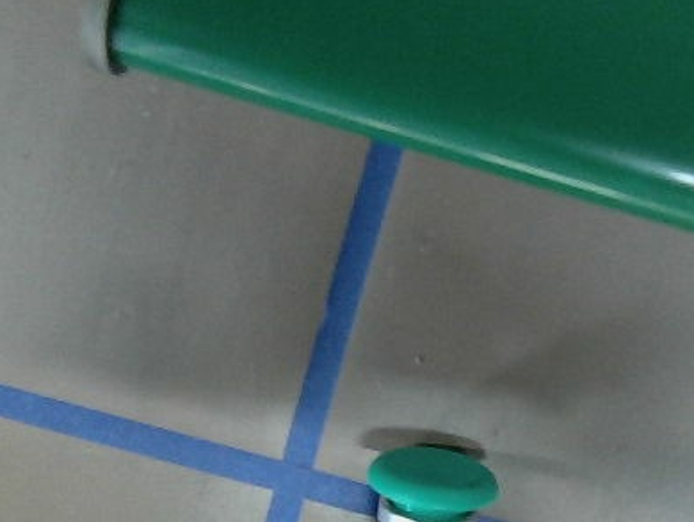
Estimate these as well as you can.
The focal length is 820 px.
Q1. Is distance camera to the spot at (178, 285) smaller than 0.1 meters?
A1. no

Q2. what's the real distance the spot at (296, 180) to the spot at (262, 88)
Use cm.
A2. 7.0 centimeters

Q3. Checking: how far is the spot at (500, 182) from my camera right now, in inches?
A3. 9.8 inches

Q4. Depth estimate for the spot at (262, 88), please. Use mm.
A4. 182 millimeters

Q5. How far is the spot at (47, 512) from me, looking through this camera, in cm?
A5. 26.0 centimeters

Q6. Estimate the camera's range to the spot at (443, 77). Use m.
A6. 0.178 meters

